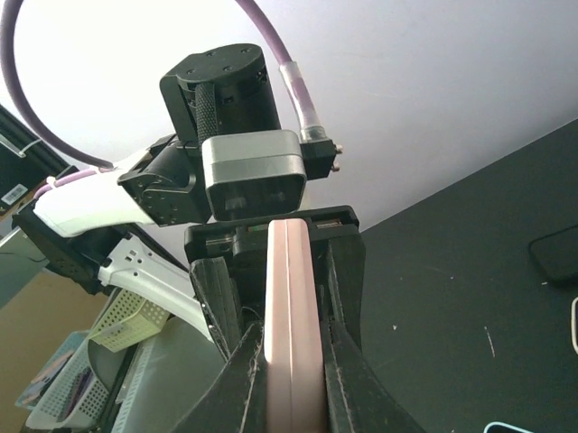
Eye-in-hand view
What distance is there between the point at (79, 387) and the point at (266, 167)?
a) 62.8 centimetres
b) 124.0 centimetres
b)
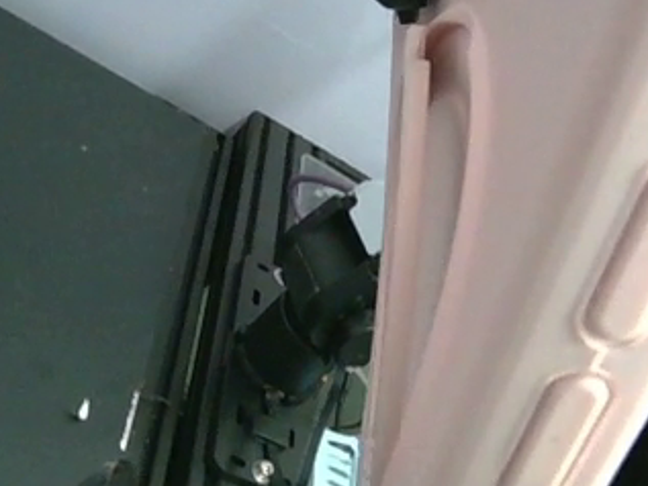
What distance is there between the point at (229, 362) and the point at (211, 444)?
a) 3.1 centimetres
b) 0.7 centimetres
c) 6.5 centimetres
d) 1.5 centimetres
c)
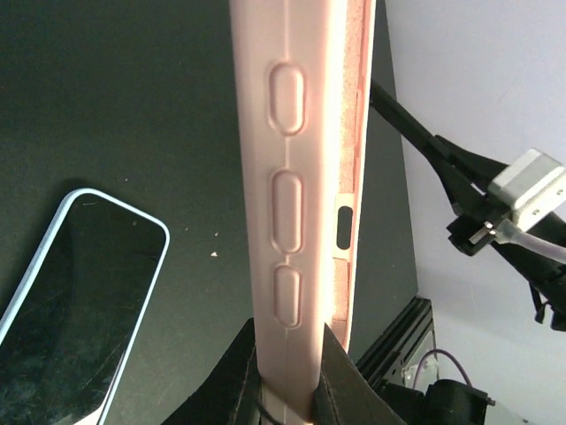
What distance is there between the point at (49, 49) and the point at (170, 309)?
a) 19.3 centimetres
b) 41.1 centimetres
a)
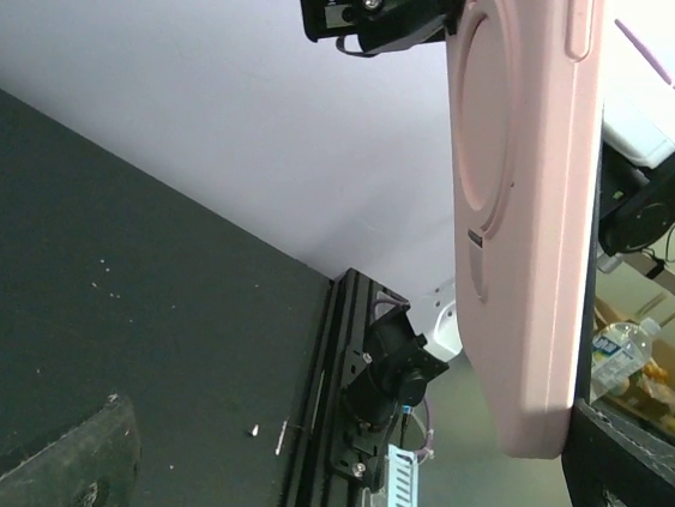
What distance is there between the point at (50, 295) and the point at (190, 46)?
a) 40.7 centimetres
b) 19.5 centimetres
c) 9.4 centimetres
a)
